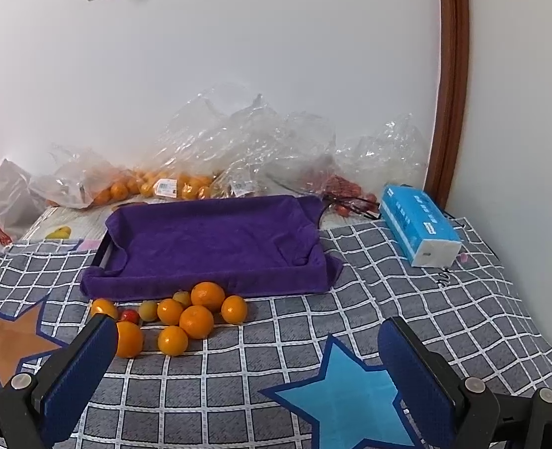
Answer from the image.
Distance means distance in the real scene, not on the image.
Question: Work out how far the spot at <56, 276> is from the spot at <96, 45>.
Answer: 50.9 cm.

Question: When you look at this photo, can you tell me which of the two, the spot at <96, 45> or the spot at <283, 366>, is positioned farther away from the camera that took it?
Answer: The spot at <96, 45>.

Question: How far off is the spot at <71, 223> from the spot at <100, 293>?
Answer: 27.0 cm.

Question: Camera distance of the spot at <423, 284>?
Answer: 39.9 cm.

Question: How far from the spot at <283, 366> is the spot at <423, 284>?
Answer: 23.6 cm.

Question: From the camera, how far is the spot at <71, 223>?
Answer: 52.8 cm.

